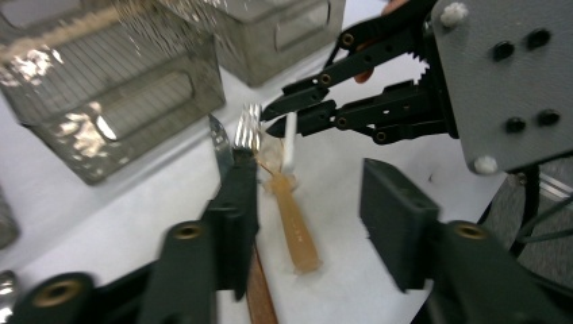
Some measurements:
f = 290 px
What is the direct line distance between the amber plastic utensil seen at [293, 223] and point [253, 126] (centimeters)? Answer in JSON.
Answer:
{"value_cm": 11.7}
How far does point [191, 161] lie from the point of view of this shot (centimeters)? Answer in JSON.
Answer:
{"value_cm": 26.5}
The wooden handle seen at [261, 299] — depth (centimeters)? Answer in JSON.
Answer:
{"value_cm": 18.4}
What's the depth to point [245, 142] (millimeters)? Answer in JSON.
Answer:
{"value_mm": 273}
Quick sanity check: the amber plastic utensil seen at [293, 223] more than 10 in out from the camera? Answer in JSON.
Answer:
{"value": false}
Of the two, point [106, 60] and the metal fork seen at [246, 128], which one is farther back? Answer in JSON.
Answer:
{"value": "point [106, 60]"}
